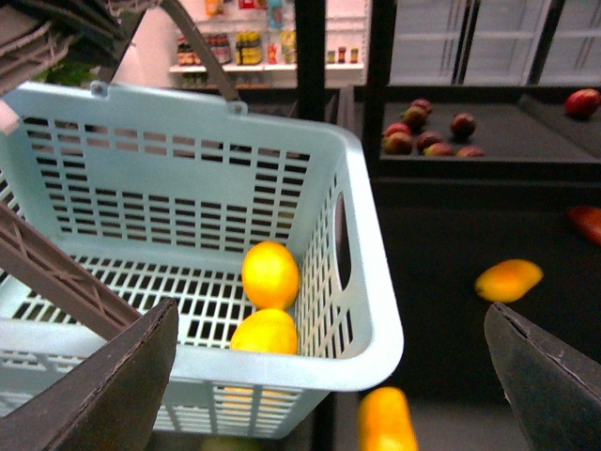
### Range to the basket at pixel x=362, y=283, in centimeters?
24.1 cm

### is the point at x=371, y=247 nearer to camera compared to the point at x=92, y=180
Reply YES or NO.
YES

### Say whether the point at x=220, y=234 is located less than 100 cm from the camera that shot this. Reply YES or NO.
YES

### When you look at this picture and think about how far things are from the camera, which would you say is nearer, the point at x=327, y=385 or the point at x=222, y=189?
the point at x=327, y=385

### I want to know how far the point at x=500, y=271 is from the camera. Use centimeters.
61.3 cm

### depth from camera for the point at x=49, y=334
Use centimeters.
17.5 cm

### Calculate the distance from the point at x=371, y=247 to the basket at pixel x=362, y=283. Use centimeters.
3.3 cm

